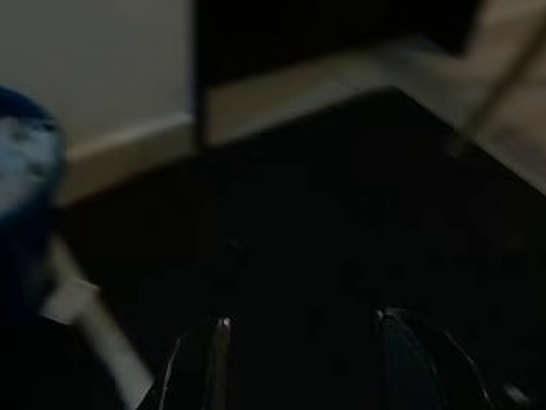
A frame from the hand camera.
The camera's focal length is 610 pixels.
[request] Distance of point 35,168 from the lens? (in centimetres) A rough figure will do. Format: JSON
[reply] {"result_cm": 80}
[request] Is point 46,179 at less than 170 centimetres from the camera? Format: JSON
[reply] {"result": true}
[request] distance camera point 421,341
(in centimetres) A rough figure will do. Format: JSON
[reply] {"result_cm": 9}
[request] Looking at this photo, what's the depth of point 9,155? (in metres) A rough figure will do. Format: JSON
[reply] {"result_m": 0.81}
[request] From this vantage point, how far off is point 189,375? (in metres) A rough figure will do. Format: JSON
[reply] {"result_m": 0.08}
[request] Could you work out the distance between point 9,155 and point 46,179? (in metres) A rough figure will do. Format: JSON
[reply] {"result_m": 0.07}
